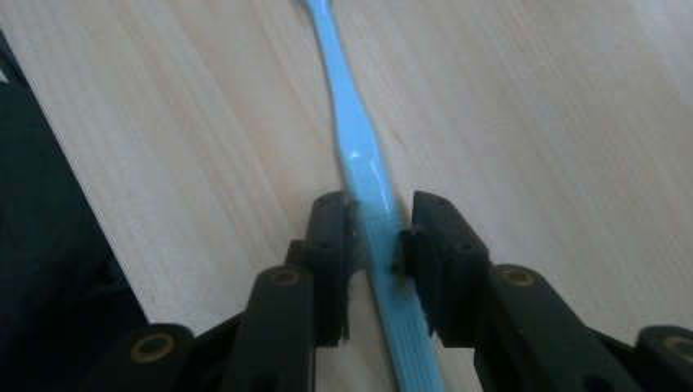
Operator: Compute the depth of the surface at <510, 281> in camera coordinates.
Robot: around 6.5 centimetres
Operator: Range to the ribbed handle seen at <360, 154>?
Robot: around 11.6 centimetres
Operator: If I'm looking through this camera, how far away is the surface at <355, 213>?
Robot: around 9.6 centimetres
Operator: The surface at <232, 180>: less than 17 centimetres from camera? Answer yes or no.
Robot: yes
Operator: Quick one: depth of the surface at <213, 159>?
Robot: around 11.5 centimetres
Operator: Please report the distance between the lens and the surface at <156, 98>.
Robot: around 11.5 centimetres
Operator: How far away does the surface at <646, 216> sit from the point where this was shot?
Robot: around 12.3 centimetres
